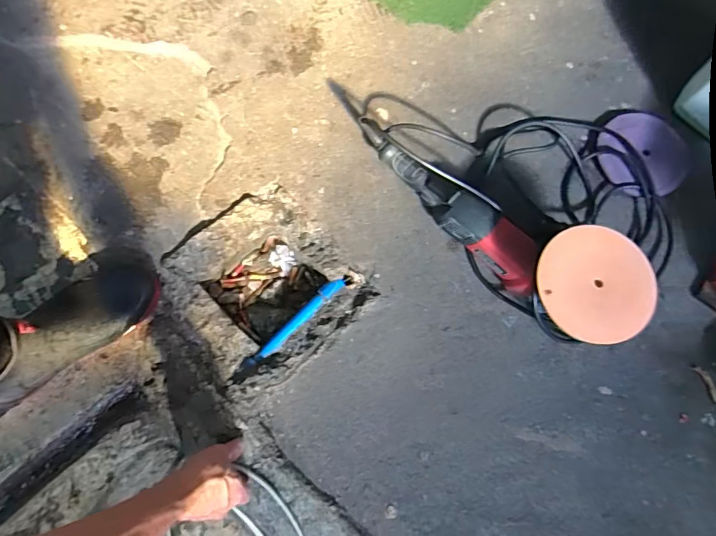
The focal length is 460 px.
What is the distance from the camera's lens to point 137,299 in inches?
25.94

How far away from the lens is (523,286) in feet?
2.150

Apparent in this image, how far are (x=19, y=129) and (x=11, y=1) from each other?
246 millimetres

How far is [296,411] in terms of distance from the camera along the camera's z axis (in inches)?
25.87

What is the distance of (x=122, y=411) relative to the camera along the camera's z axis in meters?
0.659

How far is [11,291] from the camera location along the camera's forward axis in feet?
2.236

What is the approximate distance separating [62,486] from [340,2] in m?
0.869

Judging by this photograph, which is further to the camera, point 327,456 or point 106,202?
point 106,202

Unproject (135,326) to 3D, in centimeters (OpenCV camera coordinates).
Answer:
(-32.4, 8.5, 67.8)

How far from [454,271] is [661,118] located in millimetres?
451

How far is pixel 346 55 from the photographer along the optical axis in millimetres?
796

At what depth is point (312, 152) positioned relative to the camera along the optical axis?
29.81 inches

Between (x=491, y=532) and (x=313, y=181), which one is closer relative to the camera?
(x=491, y=532)

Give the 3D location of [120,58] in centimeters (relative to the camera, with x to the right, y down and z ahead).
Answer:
(-39.8, -35.2, 77.9)

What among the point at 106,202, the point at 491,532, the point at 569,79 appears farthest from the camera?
the point at 569,79

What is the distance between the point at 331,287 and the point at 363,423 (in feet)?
0.664

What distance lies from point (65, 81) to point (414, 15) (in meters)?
0.602

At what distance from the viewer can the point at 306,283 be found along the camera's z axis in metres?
0.765

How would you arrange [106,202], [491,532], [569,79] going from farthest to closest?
[569,79]
[106,202]
[491,532]

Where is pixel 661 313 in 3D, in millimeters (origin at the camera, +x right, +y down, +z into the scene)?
(464, 70, 710)

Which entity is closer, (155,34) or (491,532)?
(491,532)

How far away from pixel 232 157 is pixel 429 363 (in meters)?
0.447

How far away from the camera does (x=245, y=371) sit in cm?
64.9
